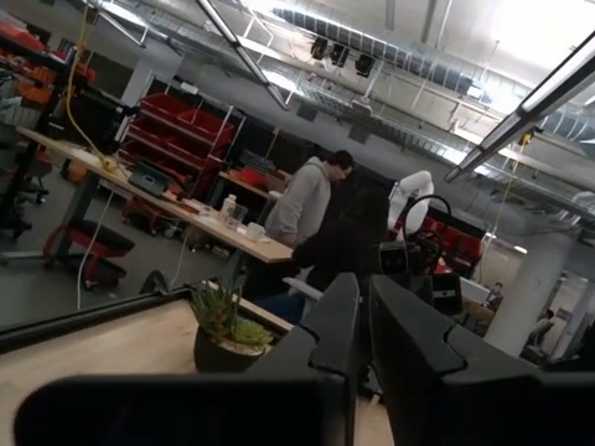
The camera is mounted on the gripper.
Please tell me the depth of the surface at (134,342) as seen from the camera. [m] Round it. Just the number.
0.6

What distance separates the surface at (272,135) from the camera, in m? Round it. Just the number.
5.1

how far between the surface at (420,73) and the surface at (31,227)
[m] Round it. Just the number.
3.6

is the camera less than 5.7m away from the surface at (583,104)
yes

Can you tell how far the surface at (20,354) is from the camera, in m? Round it. Just the number.
0.4

distance the surface at (272,135) and the surface at (583,104)
[m] Round it. Just the number.
3.3

At what distance from the camera does the surface at (31,227) appear, in m? Round it. Just the number.
3.2

How far away does the surface at (44,118) sit from the point where this was shot, in m? Round it. Just the number.
2.7

